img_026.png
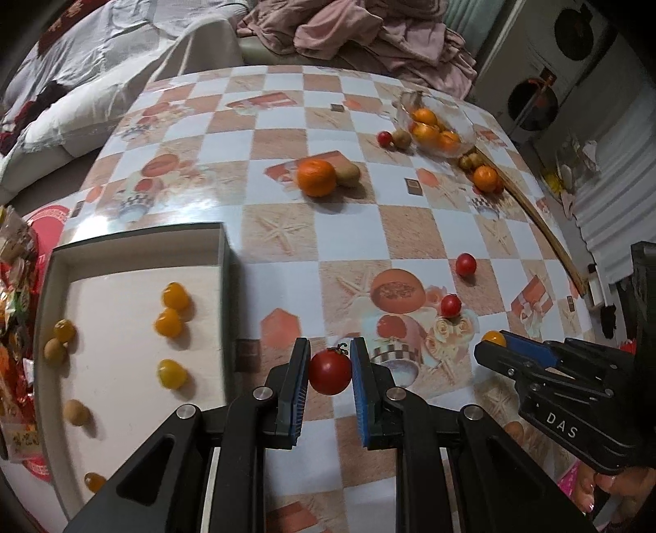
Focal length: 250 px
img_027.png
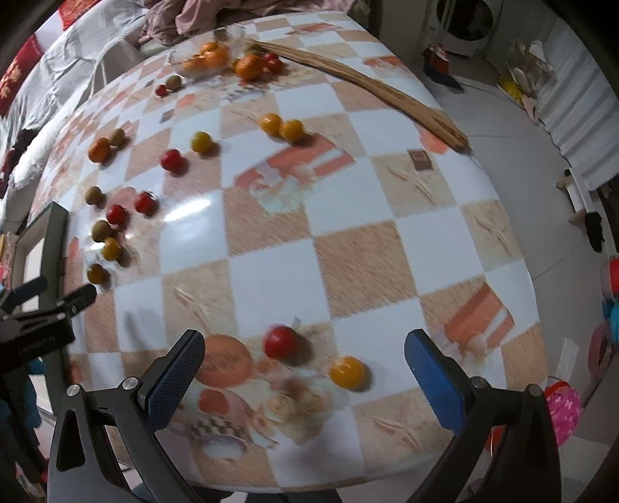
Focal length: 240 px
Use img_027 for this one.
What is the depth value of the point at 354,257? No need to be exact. 0.17 m
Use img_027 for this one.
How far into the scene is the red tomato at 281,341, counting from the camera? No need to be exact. 0.14 m
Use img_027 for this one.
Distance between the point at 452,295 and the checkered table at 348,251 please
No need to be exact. 0.09 m
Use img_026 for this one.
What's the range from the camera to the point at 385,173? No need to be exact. 0.27 m
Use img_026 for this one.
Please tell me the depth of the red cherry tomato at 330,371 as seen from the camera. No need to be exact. 0.11 m
